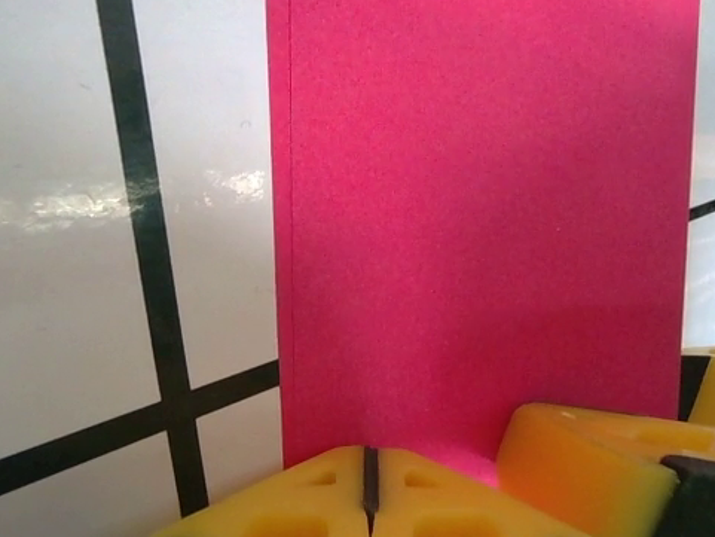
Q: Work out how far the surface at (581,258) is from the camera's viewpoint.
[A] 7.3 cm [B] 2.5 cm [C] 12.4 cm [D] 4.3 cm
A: [C] 12.4 cm
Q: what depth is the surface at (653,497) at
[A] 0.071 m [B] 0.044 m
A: [A] 0.071 m
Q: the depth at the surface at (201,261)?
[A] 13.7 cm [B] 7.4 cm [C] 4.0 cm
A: [B] 7.4 cm
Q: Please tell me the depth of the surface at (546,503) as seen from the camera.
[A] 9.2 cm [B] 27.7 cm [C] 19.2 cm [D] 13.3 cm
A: [A] 9.2 cm
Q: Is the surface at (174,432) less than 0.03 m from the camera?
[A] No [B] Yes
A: [A] No
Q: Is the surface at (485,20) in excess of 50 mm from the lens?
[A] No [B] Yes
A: [B] Yes
